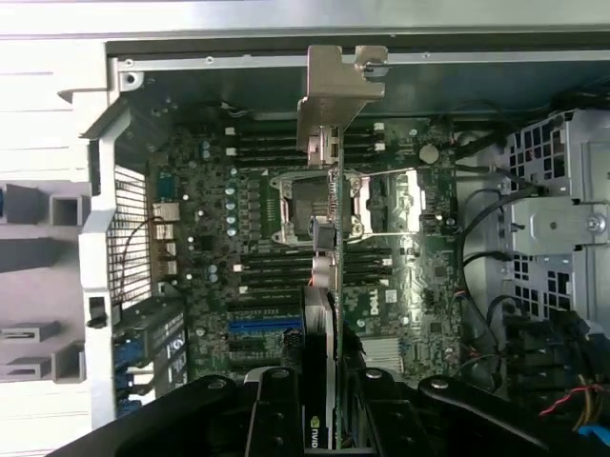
farther of the gpu near x=335, y=248 and the CPU socket near x=310, y=205:
The CPU socket.
farther of the spot at pixel x=97, y=70 and the spot at pixel x=273, y=300:
The spot at pixel x=273, y=300.
farther of the spot at pixel x=163, y=185 and the spot at pixel x=247, y=74:
The spot at pixel x=163, y=185.
farther of the spot at pixel x=132, y=366 and the spot at pixel x=525, y=341:
The spot at pixel x=525, y=341.
